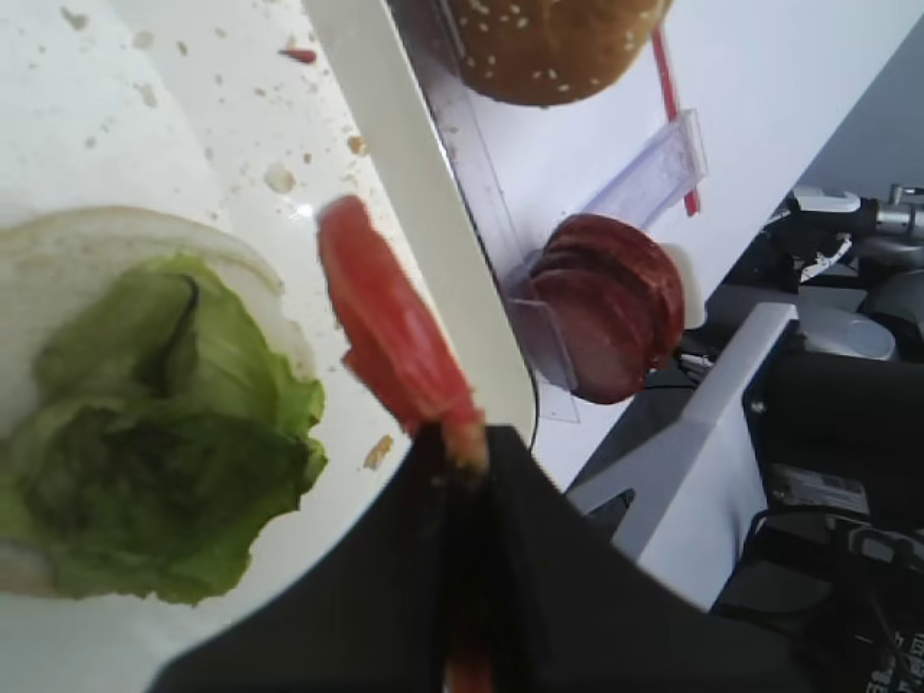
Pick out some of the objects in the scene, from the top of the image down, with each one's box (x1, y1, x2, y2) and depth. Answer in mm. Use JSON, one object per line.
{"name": "sesame burger bun", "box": [446, 0, 670, 107], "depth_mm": 197}
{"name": "white tray", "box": [0, 0, 534, 693], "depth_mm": 190}
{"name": "clear plastic holder", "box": [391, 0, 706, 423], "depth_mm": 353}
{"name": "sesame burger bun", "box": [0, 208, 315, 596], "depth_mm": 149}
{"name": "red salami slice", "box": [546, 214, 684, 355], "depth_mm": 249}
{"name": "green lettuce leaf", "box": [0, 256, 326, 603], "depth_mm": 149}
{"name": "red salami slice", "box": [531, 269, 653, 404], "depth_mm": 236}

